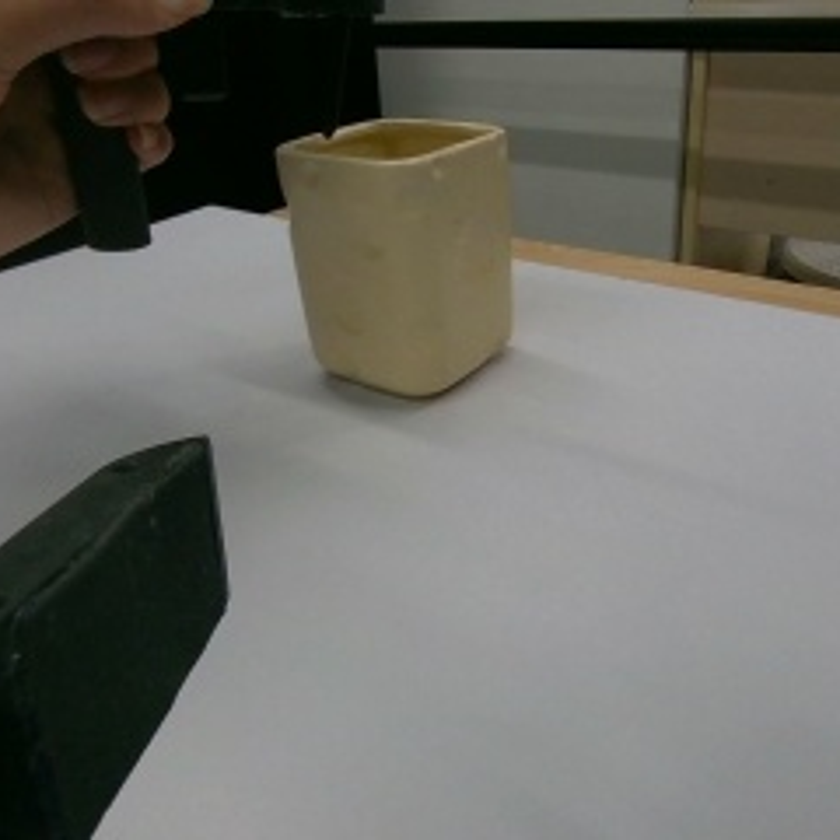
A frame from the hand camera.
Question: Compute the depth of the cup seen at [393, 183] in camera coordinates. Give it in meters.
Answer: around 0.296 m

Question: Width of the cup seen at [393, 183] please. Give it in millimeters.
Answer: around 96 mm

